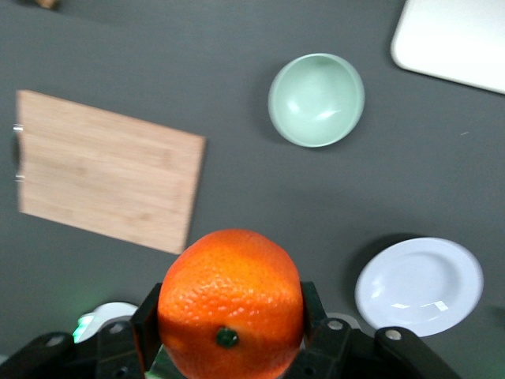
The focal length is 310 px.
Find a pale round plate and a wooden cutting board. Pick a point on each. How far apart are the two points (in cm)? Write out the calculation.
Pale round plate: at (421, 286), depth ≈ 59.0 cm
Wooden cutting board: at (106, 173), depth ≈ 56.2 cm
Difference across the image ≈ 63.7 cm
Depth difference = 59.0 - 56.2 = 2.8 cm
Total distance = sqrt(difference across the image^2 + depth difference^2) = sqrt(63.7^2 + 2.8^2) = 63.8 cm
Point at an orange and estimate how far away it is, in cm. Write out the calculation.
Location: (230, 305)
Opposite edges: (158, 303), (302, 303)
Apparent span = 302 - 158 = 144 px
Physical span ≈ 6.2 cm
Depth = focal length * physical span / apparent span = 310 * 6.2 / 144 = 13.3 cm
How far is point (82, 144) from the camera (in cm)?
54.7
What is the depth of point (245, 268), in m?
0.129
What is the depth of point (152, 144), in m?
0.536
